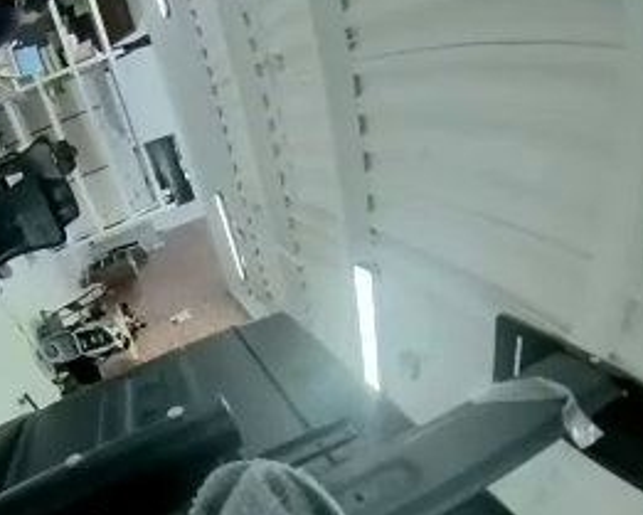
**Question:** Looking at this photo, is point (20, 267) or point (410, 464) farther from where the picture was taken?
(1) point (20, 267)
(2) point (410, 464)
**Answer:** 1

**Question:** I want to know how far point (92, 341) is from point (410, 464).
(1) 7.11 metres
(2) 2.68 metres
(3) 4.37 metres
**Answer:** 3

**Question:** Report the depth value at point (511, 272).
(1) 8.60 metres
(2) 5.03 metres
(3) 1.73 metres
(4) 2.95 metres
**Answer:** 3

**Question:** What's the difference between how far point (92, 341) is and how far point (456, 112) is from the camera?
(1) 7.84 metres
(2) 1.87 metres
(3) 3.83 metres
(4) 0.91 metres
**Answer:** 2

